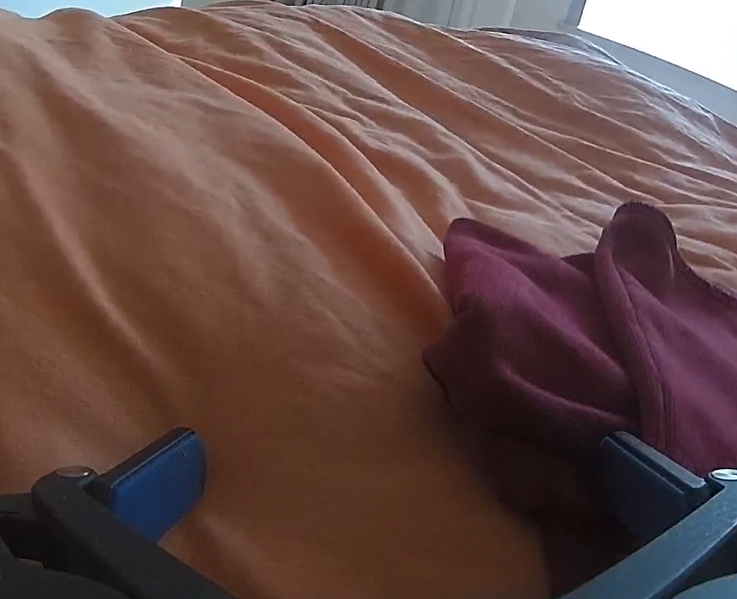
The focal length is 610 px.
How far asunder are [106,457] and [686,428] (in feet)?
0.500

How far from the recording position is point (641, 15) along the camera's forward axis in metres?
2.602

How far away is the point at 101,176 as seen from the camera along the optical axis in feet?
0.627

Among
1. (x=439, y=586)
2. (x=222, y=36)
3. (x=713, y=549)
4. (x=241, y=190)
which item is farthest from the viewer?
(x=222, y=36)

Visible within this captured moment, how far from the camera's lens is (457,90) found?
1.718 ft

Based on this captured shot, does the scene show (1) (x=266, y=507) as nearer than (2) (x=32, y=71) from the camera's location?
Yes

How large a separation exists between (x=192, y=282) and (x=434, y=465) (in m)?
0.084

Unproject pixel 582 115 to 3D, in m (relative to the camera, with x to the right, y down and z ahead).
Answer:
(0.204, -0.177, 0.543)

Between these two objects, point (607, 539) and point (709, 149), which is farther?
point (709, 149)

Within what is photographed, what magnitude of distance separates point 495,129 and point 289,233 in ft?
1.042

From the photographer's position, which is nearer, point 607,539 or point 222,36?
point 607,539

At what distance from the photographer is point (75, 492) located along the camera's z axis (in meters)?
0.088

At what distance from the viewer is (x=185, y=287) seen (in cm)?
16.9

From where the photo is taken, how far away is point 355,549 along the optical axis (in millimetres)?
132

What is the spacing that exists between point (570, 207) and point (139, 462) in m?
0.355

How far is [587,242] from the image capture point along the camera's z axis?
0.319 m

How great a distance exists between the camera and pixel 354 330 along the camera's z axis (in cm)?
17.6

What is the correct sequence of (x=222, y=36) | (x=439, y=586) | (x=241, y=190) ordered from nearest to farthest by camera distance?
(x=439, y=586) < (x=241, y=190) < (x=222, y=36)

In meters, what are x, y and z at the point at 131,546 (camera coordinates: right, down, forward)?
(-0.033, 0.034, 0.075)

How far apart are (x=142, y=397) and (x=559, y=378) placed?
0.348ft

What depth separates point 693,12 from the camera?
2516 millimetres

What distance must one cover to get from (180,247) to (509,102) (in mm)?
449

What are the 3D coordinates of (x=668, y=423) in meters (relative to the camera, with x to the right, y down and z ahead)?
(0.081, 0.034, 0.149)
